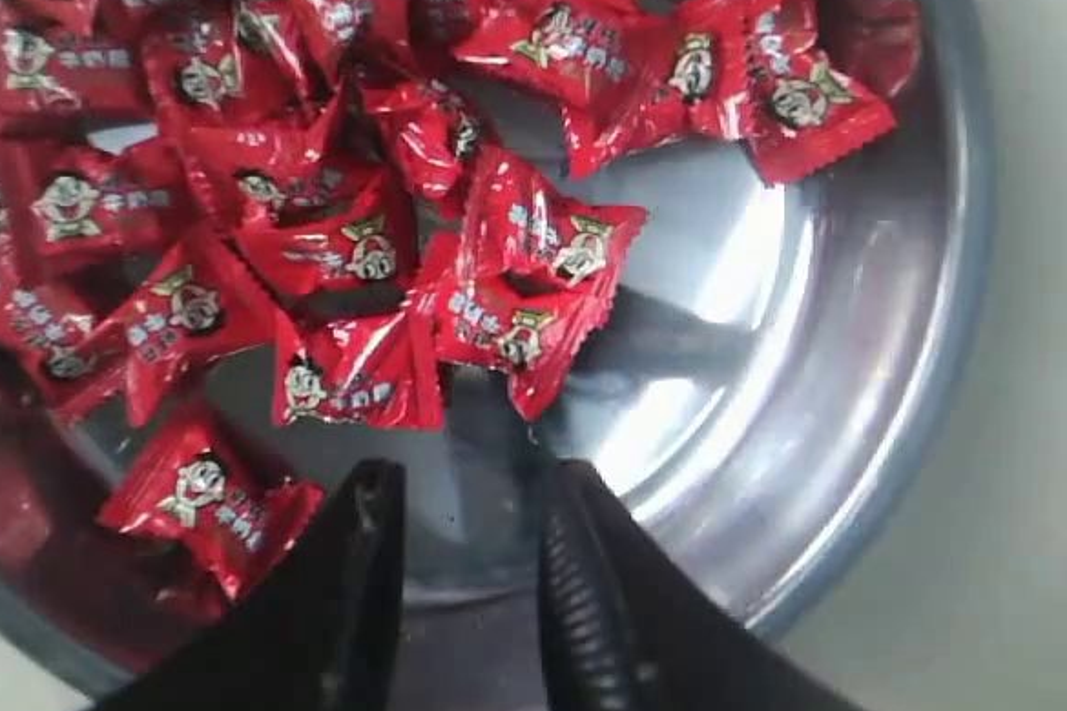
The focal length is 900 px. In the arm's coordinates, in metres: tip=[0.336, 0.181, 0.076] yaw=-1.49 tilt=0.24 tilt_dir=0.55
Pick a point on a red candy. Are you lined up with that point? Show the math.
Red candy: at (363, 369)
Going straight down, the gripper lands at: (510, 386)
Gap right in the image ≈ -0.032 m
Gap up in the image ≈ 0.004 m
Image right, in the arm's axes = (cos(yaw), sin(yaw)) = (cos(-1.49), sin(-1.49)) = (0.081, -0.997)
Image up, in the arm's axes = (-sin(yaw), cos(yaw)) = (0.997, 0.081)
Move = gap right · image right + gap up · image up = -0.032 · (0.081, -0.997) + 0.004 · (0.997, 0.081) = (0.001, 0.032) m
Goal = tip + move = (0.336, 0.181) + (0.001, 0.032) = (0.337, 0.213) m
Length of the move = √(0.001² + 0.032²) = 0.032 m
Lined up (within 0.02 m)? 0.032 ≥ 0.02, so no
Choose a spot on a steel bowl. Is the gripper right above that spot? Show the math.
Steel bowl: at (761, 394)
Going straight down, the gripper lands at: (510, 386)
Gap right in the image ≈ 0.054 m
Gap up in the image ≈ -0.001 m
Image right, in the arm's axes = (cos(yaw), sin(yaw)) = (cos(-1.49), sin(-1.49)) = (0.081, -0.997)
Image up, in the arm's axes = (-sin(yaw), cos(yaw)) = (0.997, 0.081)
Move = gap right · image right + gap up · image up = 0.054 · (0.081, -0.997) + (-0.001) · (0.997, 0.081) = (0.003, -0.054) m
Goal = tip + move = (0.336, 0.181) + (0.003, -0.054) = (0.339, 0.127) m
Length of the move = √(0.003² + (-0.054)²) = 0.054 m
Lined up (within 0.02 m)? 0.054 ≥ 0.02, so no
